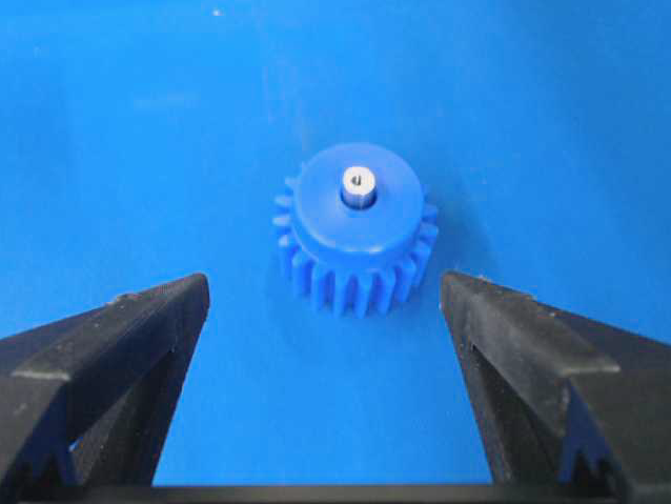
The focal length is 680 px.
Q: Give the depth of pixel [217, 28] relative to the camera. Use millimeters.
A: 348 millimeters
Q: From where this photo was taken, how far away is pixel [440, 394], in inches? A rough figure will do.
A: 10 inches
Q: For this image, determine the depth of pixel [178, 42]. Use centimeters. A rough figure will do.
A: 34 centimeters
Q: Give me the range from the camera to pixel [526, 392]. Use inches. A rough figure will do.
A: 4 inches
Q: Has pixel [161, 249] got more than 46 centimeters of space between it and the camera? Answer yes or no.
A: no
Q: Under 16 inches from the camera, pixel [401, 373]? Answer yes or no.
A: yes
